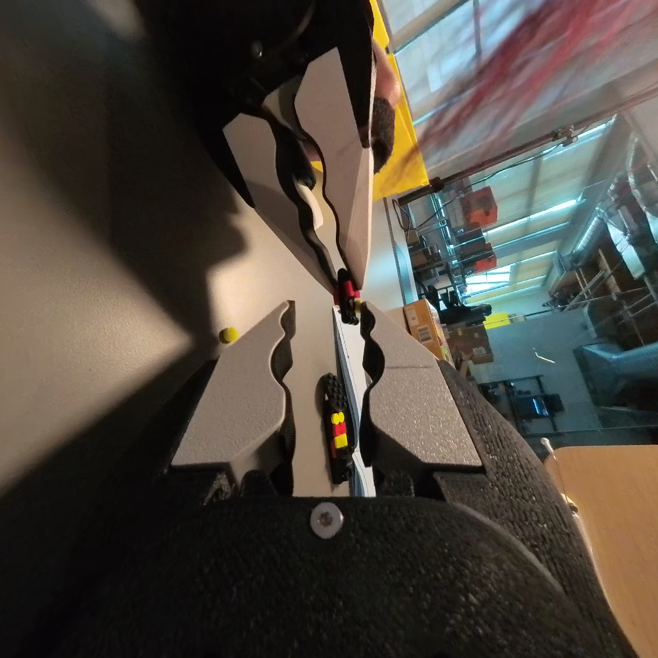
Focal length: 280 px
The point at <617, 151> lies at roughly 3361 millimetres from the camera.
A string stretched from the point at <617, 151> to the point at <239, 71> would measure 5219 millimetres.
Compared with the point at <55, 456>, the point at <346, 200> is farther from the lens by 46 millimetres.
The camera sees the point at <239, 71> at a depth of 126 millimetres.
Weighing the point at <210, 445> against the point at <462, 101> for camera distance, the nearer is the point at <210, 445>.
